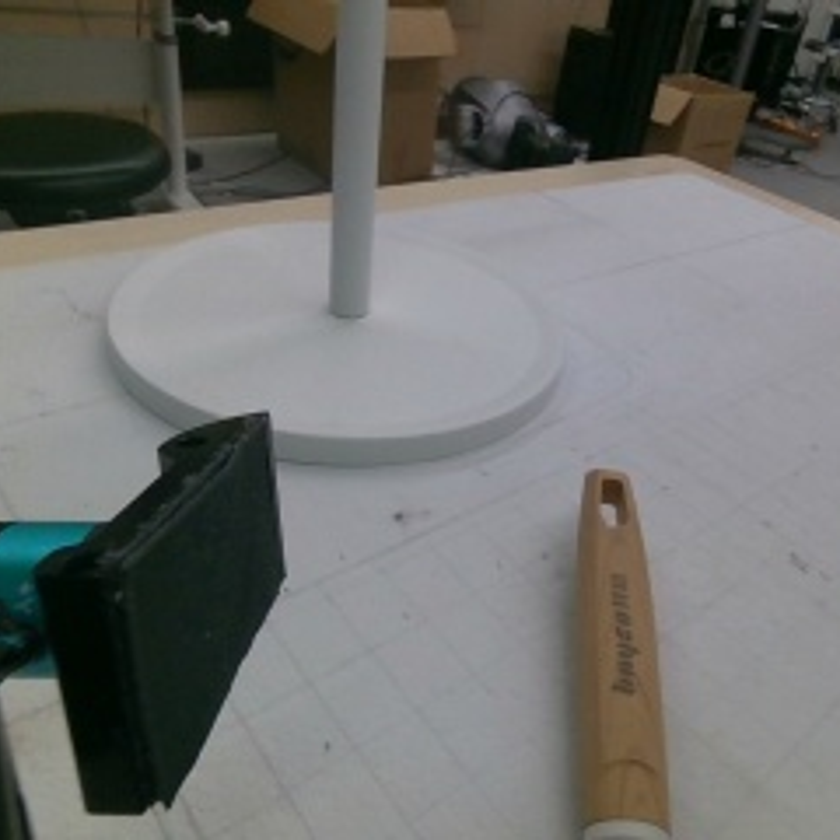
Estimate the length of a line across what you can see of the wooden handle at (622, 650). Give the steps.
Real size ≈ 2.0 cm
Endpoints: (582, 653), (656, 649)
Apparent size = √((656 - 582)² + (653 - 649)²) = 74 px
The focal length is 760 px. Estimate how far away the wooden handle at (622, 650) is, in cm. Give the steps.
Distance = focal length · real size / apparent size = 760 · 2.0 / 74 = 20.5 cm
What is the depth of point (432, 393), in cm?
31.7
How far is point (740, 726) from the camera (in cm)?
21.9
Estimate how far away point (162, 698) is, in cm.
6.9
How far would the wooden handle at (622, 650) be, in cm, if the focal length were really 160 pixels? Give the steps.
Distance = focal length · real size / apparent size = 160 · 2.0 / 74 = 4.3 cm
